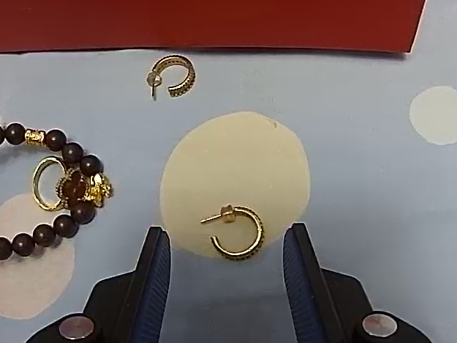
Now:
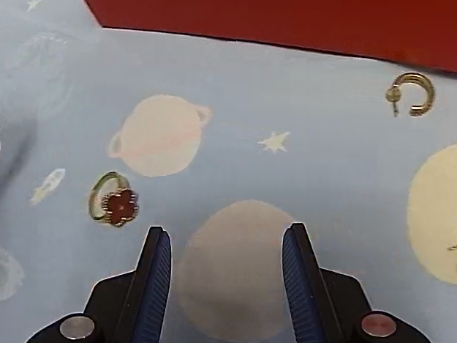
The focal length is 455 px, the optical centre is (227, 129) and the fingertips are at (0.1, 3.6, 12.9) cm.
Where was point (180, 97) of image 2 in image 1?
out of view
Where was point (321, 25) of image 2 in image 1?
[100, 24]
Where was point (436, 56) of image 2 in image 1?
[203, 35]
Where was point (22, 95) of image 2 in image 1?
out of view
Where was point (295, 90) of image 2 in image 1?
[71, 89]
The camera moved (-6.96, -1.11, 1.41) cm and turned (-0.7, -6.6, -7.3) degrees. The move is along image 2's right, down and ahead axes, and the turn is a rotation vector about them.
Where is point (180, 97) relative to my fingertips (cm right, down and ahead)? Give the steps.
Same point in image 1: out of view, so can't triangulate
Depth by eye ≈ 18.6 cm
Right of the camera = (x - centre x) * depth / focal length = (180 - 227) * 18.6 / 455 = -1.9 cm
Down from the camera = (y - centre y) * depth / focal length = (97 - 129) * 18.6 / 455 = -1.3 cm
Offset = (right, down, depth) - fingertips = (-1.9, -1.3, 18.6) - (0.1, 3.6, 12.9) = (-2.0, -4.9, 5.7) cm
Would closing now pinch that exact spot? no
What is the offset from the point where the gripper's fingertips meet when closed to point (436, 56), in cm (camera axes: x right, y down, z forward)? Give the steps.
Same point in image 1: (203, 35)
Lens distortion: too large to triangulate
Depth by eye ≈ 15.7 cm
Right of the camera ≈ 7.9 cm
Down from the camera ≈ -2.7 cm
Offset = (right, down, depth) - fingertips = (7.9, -2.7, 15.7) - (0.1, 3.6, 12.9) = (7.8, -6.3, 2.8) cm
Would closing now pinch that exact spot? no
